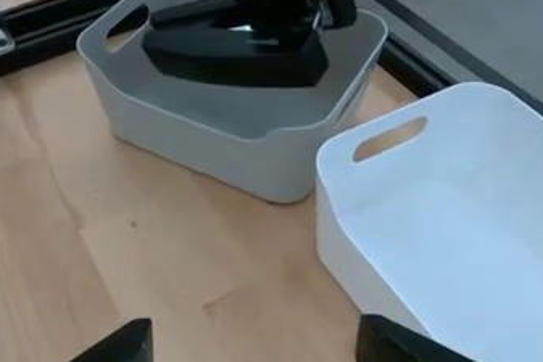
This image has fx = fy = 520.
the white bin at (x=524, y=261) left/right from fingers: 20.0 centimeters to the right
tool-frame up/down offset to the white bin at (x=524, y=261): 7.3 centimeters down
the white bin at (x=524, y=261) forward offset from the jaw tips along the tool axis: 21.7 centimeters
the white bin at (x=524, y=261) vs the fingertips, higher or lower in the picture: higher
